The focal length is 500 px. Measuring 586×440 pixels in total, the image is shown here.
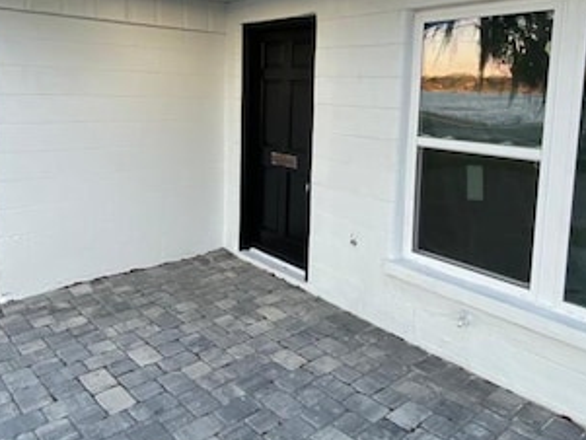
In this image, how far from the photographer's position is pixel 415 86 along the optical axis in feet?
10.1

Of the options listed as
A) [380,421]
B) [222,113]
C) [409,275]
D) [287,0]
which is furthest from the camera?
[222,113]

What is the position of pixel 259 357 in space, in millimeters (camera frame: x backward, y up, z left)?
(-3123, -785, 181)

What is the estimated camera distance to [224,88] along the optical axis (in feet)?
15.1

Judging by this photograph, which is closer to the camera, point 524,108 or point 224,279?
point 524,108

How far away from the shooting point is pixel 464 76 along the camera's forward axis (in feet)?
9.38

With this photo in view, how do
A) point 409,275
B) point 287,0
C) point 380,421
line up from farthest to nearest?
point 287,0 > point 409,275 > point 380,421

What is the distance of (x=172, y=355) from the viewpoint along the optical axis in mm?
3137

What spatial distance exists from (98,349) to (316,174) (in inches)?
72.6

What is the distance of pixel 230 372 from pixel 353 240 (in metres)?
1.23

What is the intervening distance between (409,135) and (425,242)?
70cm

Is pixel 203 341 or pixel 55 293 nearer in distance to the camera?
pixel 203 341

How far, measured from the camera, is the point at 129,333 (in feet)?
11.2

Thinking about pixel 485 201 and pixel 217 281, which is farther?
pixel 217 281

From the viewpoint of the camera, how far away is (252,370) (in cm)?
298

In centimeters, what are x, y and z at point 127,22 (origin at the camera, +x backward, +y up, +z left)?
(-389, 158, 130)

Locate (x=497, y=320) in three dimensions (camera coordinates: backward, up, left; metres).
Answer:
(-2.81, -0.53, -1.13)

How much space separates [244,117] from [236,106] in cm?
14

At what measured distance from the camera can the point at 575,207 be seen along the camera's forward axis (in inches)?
97.5

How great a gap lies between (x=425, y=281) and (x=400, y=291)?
26 centimetres

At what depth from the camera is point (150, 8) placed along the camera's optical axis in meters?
3.97

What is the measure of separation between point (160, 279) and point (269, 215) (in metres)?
1.08

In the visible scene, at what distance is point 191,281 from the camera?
4247mm
